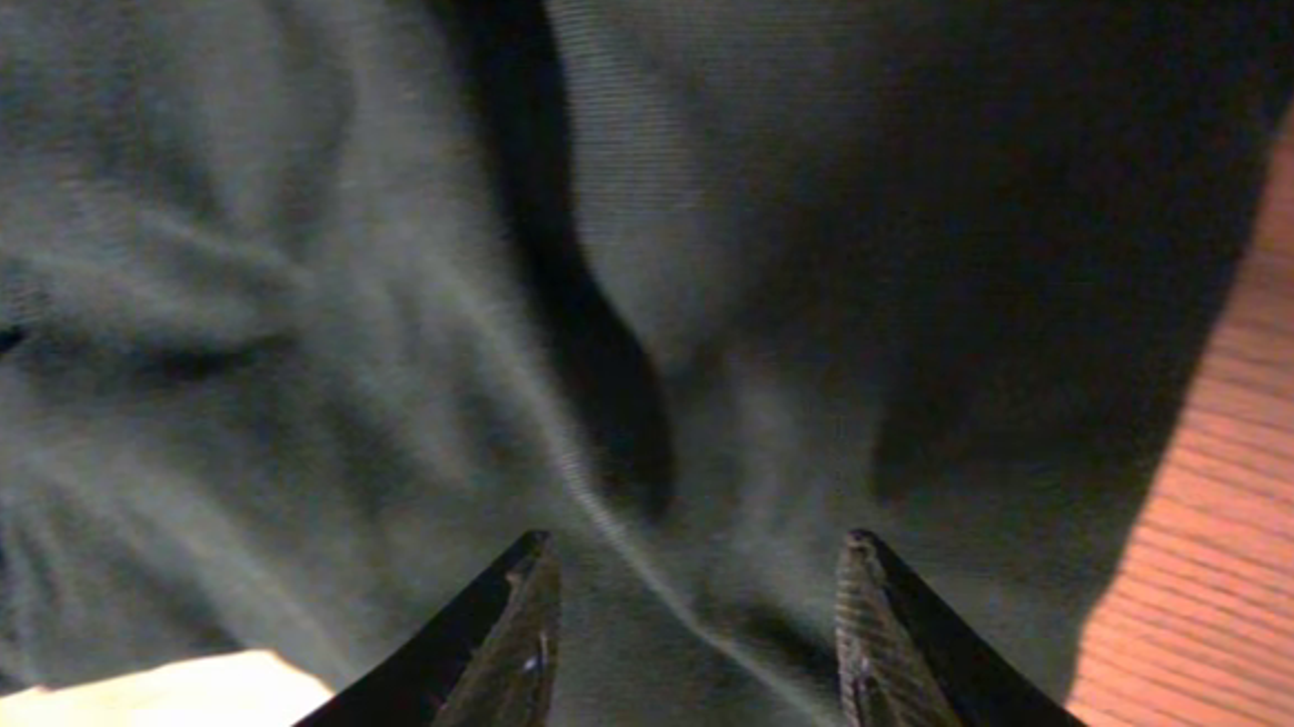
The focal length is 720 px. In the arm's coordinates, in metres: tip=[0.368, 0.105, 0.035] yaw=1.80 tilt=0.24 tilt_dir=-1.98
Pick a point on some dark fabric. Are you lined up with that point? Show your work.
Dark fabric: pixel (677, 245)
Where the gripper would land: (745, 439)
Error right in the image ~ -0.014 m
Error up in the image ~ 0.037 m
Image right, in the arm's axes = (cos(yaw), sin(yaw)) = (cos(1.80), sin(1.80)) = (-0.227, 0.974)
Image up, in the arm's axes = (-sin(yaw), cos(yaw)) = (-0.974, -0.227)
Move = error right * image right + error up * image up = -0.014 * (-0.227, 0.974) + 0.037 * (-0.974, -0.227) = (-0.033, -0.022) m
New position = tip + move = (0.368, 0.105) + (-0.033, -0.022) = (0.335, 0.083) m
Length of the move = sqrt((-0.033)**2 + (-0.022)**2) = 0.040 m
Lined up (within 0.02 m)? 0.040 >= 0.02, so no
